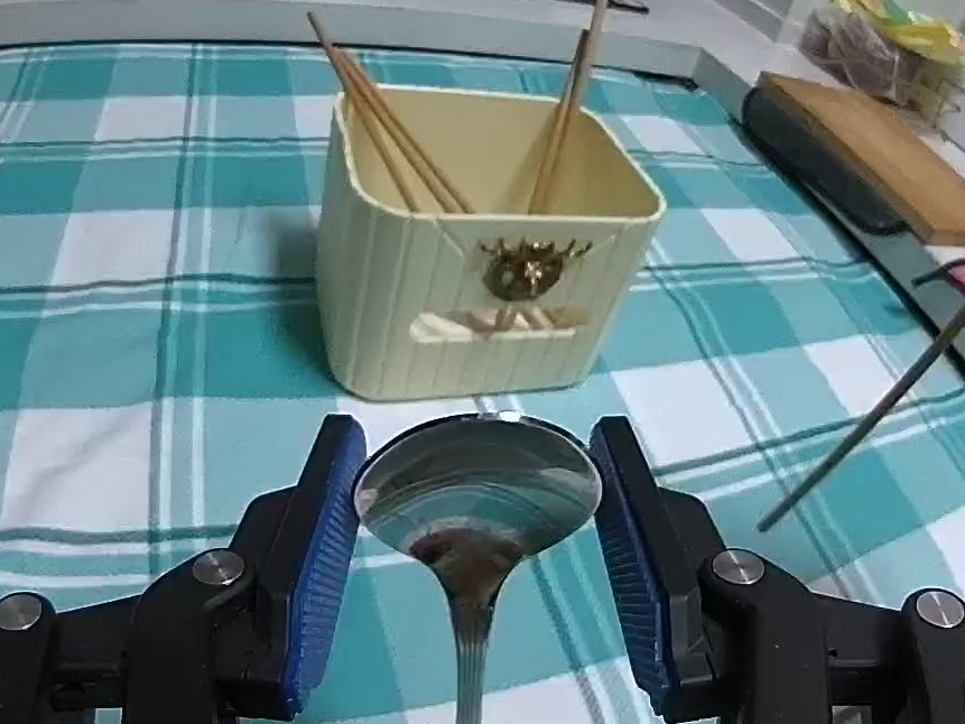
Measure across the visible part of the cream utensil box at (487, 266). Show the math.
Real span ≈ 17.8 cm
Opposite edges: (479, 393), (499, 94)
Span in the image = √((499 − 479)² + (393 − 94)²) = 300 px
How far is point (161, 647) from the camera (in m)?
0.061
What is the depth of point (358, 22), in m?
0.699
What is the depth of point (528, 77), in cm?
75.0
